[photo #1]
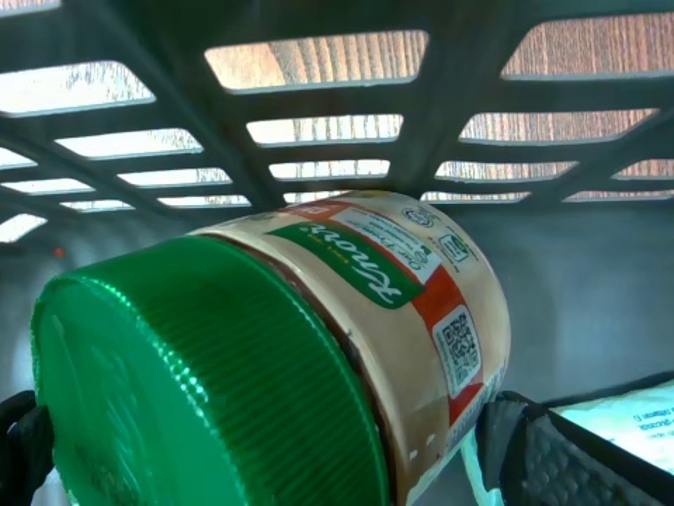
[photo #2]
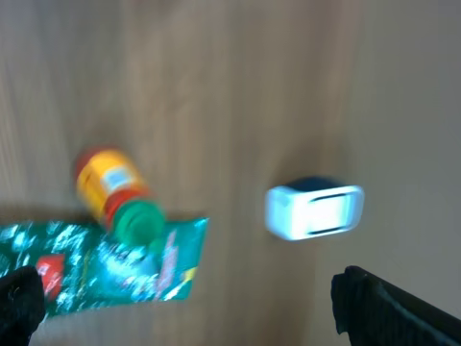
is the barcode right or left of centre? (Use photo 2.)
Left
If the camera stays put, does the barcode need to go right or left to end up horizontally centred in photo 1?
Left
